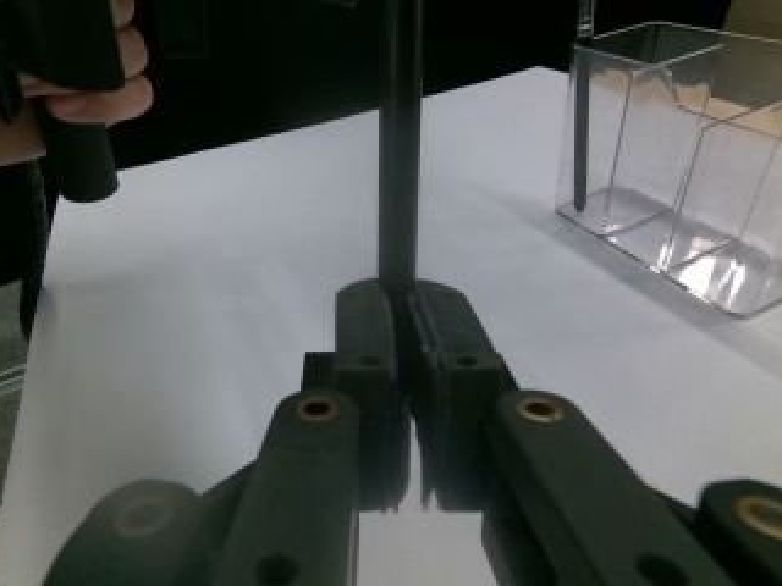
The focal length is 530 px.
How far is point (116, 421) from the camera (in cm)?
24.4
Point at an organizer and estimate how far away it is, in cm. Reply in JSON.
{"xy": [714, 169], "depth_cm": 22.6}
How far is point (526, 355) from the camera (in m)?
0.24
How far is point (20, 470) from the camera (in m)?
0.23
